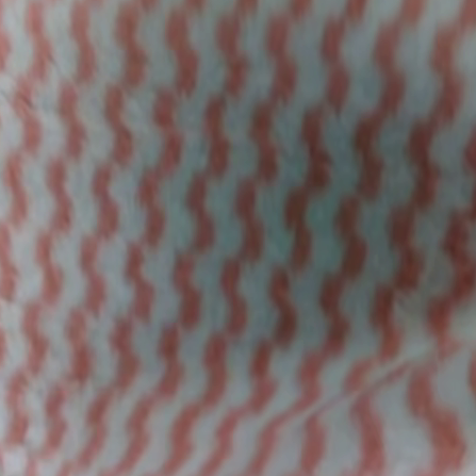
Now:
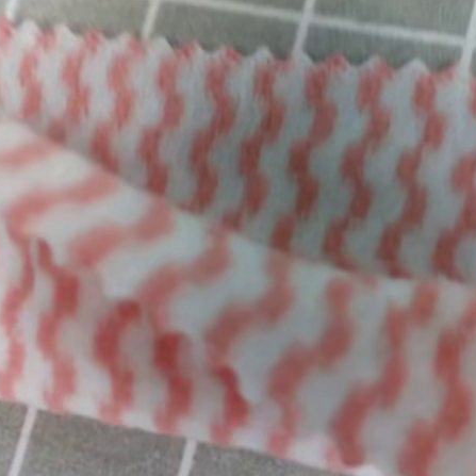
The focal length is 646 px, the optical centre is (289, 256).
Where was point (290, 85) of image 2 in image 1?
out of view
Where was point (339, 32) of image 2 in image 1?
out of view
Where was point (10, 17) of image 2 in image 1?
out of view
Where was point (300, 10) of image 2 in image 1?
out of view
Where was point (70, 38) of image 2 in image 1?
out of view
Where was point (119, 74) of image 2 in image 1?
out of view
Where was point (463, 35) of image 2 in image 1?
out of view
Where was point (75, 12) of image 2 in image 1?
out of view
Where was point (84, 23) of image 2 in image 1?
out of view
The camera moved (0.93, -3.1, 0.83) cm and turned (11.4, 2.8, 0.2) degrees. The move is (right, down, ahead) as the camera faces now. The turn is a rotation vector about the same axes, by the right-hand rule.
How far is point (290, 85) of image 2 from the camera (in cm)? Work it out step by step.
Match in image 1: out of view, so can't triangulate
Depth ≈ 17.4 cm
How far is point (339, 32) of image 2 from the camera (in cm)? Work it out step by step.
Match in image 1: out of view, so can't triangulate
Depth ≈ 17.5 cm
